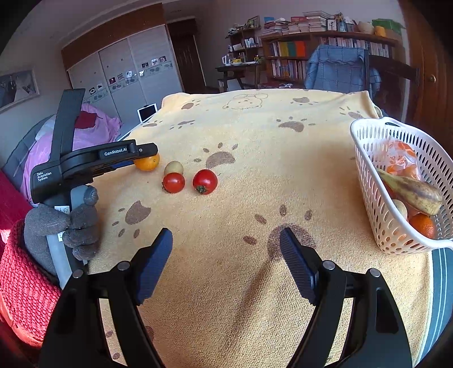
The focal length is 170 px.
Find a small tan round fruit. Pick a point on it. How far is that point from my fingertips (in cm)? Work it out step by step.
Where the fingertips would meet: pixel (226, 233), depth ≈ 12.9 cm
Small tan round fruit: pixel (173, 166), depth ≈ 23.3 cm
Ahead = object depth − fingertip depth = 23.3 − 12.9 = 10.4 cm
Right of the fingertips ≈ -7.1 cm
Down from the fingertips ≈ -6.2 cm
Straight-line distance = √(ahead² + right² + down²) = √(10.4² + (-7.1)² + (-6.2)²) = 14.0 cm
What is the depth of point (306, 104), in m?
0.349
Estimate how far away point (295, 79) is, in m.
1.515
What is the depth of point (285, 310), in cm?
10.1
